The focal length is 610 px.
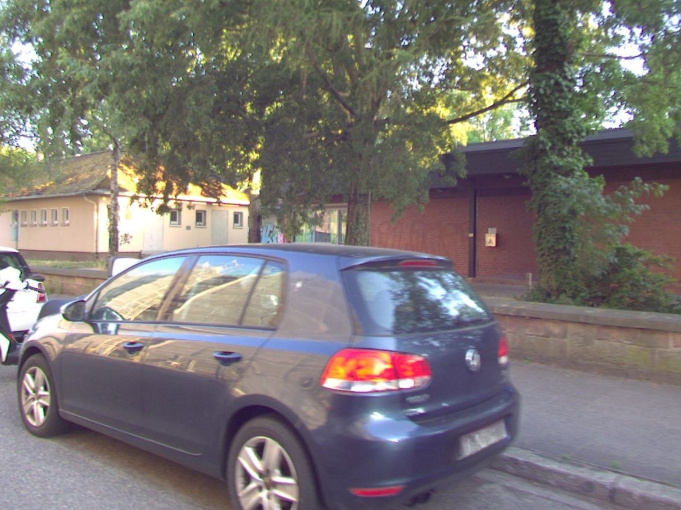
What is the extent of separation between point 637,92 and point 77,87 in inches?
429

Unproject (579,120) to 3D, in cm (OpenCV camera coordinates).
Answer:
(415, -228, 1071)

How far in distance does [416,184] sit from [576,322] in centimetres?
375

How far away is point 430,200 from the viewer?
9521 millimetres

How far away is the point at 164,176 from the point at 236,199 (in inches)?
802

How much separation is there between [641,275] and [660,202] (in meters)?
7.08

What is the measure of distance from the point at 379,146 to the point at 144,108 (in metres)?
3.60

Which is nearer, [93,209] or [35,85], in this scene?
[35,85]

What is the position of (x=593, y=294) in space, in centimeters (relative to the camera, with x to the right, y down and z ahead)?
(397, 59, 983)

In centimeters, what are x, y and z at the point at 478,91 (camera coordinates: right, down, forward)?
(375, -435, 1664)

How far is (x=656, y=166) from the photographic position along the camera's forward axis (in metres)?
15.9

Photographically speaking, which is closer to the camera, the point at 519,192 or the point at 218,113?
the point at 218,113

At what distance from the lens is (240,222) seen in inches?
1357

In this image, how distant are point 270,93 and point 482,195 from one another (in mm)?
13105

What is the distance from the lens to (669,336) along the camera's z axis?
6030mm

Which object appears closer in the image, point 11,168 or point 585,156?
point 585,156

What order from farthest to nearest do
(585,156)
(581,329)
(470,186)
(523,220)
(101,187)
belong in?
(101,187) → (523,220) → (470,186) → (585,156) → (581,329)

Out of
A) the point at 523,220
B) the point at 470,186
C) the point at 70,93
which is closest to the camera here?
the point at 70,93

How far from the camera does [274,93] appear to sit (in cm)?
1071

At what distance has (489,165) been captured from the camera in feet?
58.1

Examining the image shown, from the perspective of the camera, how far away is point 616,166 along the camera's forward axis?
52.3 ft

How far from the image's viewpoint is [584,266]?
32.9 ft

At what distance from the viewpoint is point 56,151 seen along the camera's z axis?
77.6 feet
